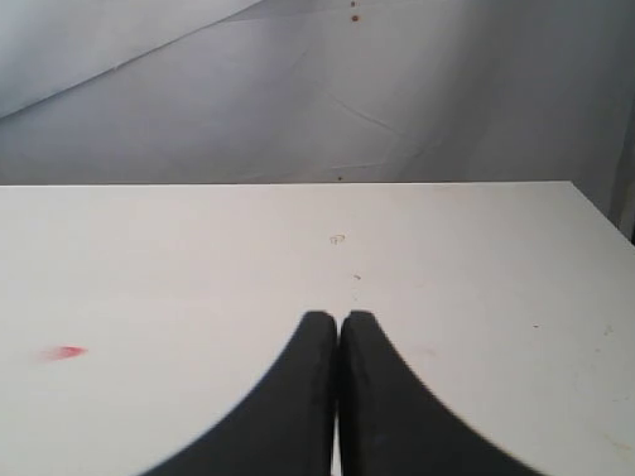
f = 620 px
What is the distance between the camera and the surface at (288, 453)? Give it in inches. 2.7
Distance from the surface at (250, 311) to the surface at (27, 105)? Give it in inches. 25.2
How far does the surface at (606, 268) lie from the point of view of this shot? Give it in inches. 21.7
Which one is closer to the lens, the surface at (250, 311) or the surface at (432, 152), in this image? surface at (250, 311)
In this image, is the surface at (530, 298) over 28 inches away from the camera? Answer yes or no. no
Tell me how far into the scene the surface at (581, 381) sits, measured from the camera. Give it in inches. 16.6
